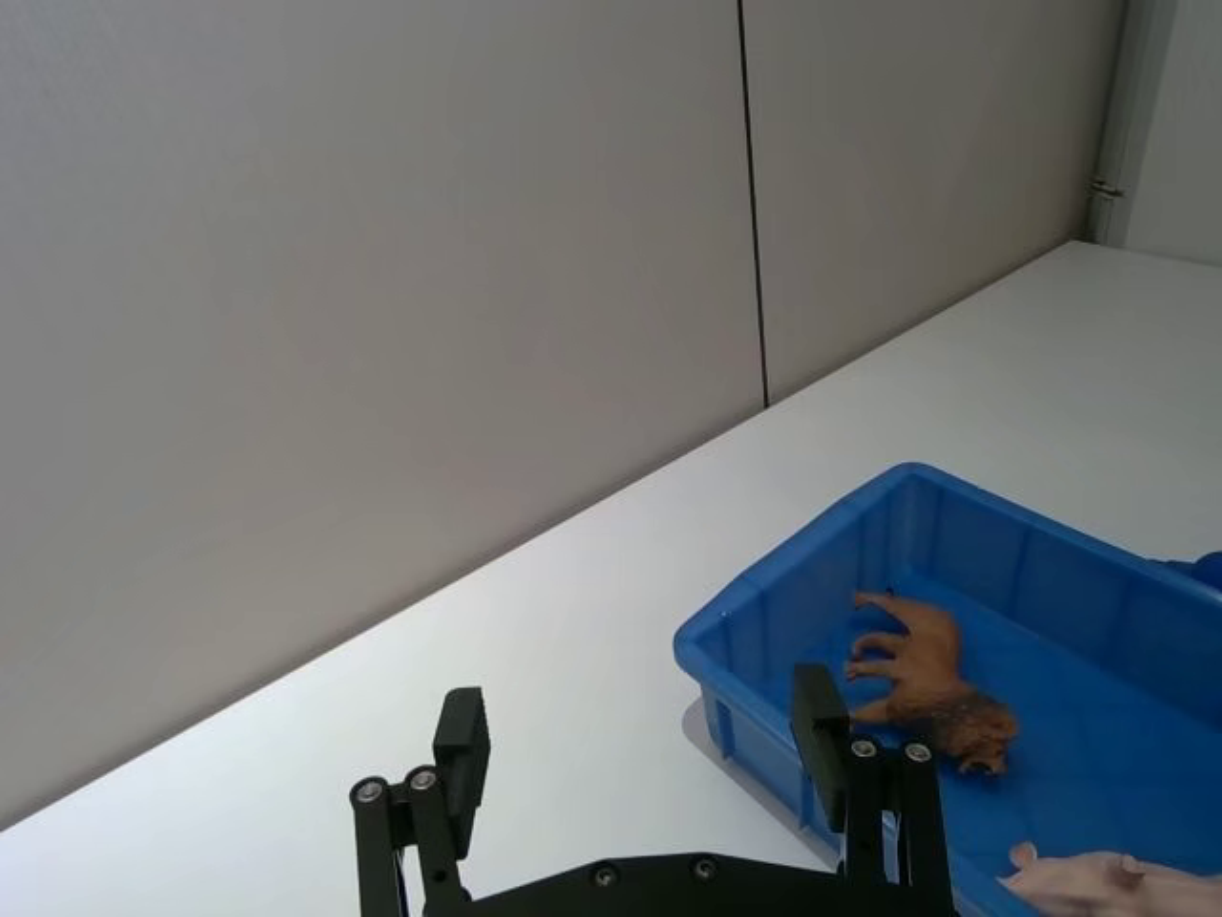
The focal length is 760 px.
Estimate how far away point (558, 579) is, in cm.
46.2
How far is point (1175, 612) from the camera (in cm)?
31.0
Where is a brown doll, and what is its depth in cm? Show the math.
Location: (930, 702)
Edges: (853, 642), (1016, 723)
Size in the image = sqrt((1016 - 853)**2 + (723 - 642)**2) = 182 px
Actual size ~ 8.1 cm
Depth = focal length * actual size / size in the image = 760 * 8.1 / 182 = 33.8 cm
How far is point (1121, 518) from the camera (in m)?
0.435
